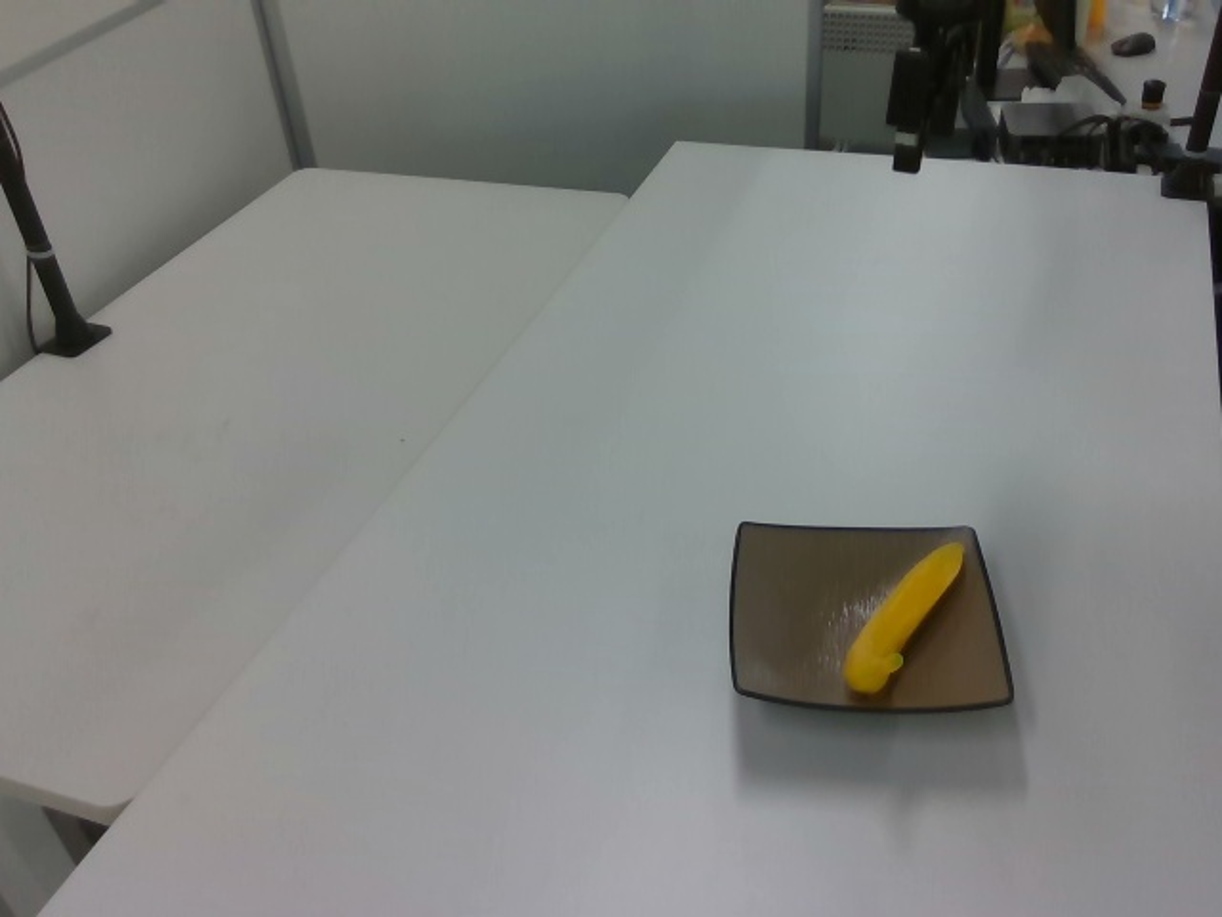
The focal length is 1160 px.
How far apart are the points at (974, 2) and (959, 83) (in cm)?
10.6
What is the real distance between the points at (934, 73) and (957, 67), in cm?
6.5
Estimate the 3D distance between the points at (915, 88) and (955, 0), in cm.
6.9
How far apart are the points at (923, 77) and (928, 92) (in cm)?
3.6
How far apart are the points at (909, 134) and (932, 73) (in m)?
0.05
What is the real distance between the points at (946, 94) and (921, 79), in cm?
12.4
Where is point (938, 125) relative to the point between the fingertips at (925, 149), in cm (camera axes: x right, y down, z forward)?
1.9, -2.9, 2.7
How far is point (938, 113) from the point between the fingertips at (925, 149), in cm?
4.6
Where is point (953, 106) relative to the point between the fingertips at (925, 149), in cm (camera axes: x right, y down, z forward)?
2.8, -4.1, 1.1
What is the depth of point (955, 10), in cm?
88.9
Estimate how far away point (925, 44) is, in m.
0.91
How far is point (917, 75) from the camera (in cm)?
89.3
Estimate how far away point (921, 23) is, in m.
0.90
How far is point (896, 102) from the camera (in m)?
0.91
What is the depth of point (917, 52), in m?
0.89
